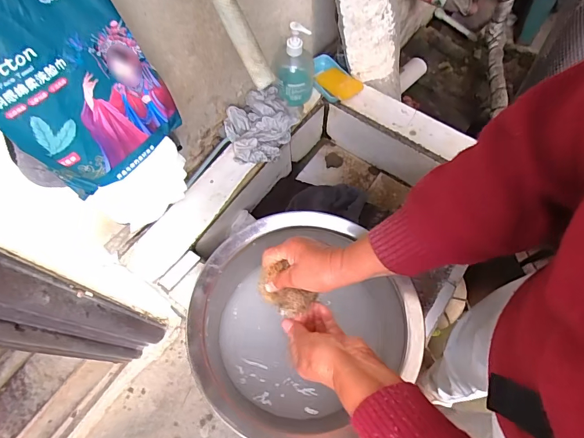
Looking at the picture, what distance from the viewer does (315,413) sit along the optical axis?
53.0 centimetres

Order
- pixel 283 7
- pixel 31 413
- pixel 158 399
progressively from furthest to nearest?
pixel 158 399 → pixel 31 413 → pixel 283 7

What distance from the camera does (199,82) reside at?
627 mm

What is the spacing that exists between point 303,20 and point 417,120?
308mm

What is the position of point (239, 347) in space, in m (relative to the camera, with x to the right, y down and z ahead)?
(-0.074, 0.183, 0.560)

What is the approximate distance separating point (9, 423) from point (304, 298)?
0.89 metres

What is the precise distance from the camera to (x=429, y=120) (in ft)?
2.60

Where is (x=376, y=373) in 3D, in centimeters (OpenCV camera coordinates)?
(8.5, 15.4, 39.2)

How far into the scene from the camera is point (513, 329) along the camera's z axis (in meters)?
0.38

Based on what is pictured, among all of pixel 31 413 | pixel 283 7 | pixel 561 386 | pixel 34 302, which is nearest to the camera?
pixel 561 386

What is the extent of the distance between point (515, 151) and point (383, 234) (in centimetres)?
15.7

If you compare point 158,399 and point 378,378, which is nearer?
point 378,378

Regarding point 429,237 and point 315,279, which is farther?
point 315,279

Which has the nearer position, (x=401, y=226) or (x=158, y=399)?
(x=401, y=226)

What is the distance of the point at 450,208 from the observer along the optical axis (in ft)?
1.22

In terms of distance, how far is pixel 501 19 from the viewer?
141.8 cm

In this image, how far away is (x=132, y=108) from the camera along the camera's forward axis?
1.280 ft

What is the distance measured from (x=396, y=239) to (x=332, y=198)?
1.062 feet

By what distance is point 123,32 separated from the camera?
1.123ft

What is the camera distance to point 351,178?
0.89 m

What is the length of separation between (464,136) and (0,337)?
86.1 centimetres

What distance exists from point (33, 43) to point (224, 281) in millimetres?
375

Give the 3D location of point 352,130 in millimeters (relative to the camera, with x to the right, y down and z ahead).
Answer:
(131, -191, 841)
